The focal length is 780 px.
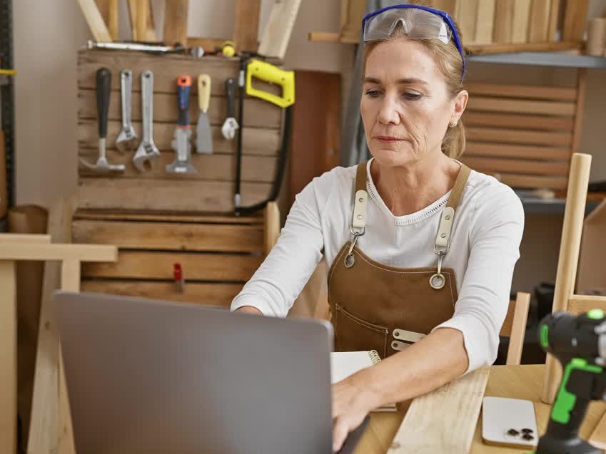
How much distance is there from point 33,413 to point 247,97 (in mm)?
1228

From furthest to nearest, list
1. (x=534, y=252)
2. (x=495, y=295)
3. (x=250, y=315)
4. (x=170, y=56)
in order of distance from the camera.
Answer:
(x=534, y=252), (x=170, y=56), (x=495, y=295), (x=250, y=315)

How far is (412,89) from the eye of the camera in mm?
1582

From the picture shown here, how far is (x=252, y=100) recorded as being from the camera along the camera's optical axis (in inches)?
104

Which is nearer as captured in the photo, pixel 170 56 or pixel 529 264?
pixel 170 56

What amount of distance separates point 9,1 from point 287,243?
1.84 m

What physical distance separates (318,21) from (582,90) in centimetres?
107

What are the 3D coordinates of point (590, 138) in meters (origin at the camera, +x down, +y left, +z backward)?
(-0.37, -1.22, -3.24)

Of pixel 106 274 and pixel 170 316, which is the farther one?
pixel 106 274

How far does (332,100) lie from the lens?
10.1 ft

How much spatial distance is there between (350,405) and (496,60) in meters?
1.97

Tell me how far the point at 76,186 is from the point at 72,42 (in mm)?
545

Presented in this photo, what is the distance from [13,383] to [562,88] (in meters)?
2.26

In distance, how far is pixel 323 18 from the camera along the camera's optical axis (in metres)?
3.06

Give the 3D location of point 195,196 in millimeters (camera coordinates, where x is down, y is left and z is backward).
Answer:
(-104, 364, -2690)

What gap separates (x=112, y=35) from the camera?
9.19 ft

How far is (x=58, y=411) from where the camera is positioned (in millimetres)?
2506

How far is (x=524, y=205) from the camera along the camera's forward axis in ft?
9.12

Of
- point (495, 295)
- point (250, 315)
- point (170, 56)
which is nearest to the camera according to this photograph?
point (250, 315)

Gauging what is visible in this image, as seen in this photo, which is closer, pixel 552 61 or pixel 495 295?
pixel 495 295

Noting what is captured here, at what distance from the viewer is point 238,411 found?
0.86 meters

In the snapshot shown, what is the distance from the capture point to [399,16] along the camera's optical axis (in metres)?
1.59

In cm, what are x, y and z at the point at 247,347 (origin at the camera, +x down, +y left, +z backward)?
(13, 6, -83)
